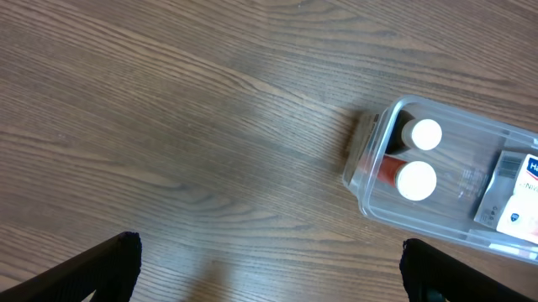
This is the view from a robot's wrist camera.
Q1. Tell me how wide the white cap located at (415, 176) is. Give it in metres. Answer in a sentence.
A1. From the image, the width of the white cap located at (415, 176) is estimated at 0.036 m.

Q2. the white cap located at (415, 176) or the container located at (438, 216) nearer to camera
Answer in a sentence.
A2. Between the white cap located at (415, 176) and the container located at (438, 216), the one more in the foreground is the white cap.

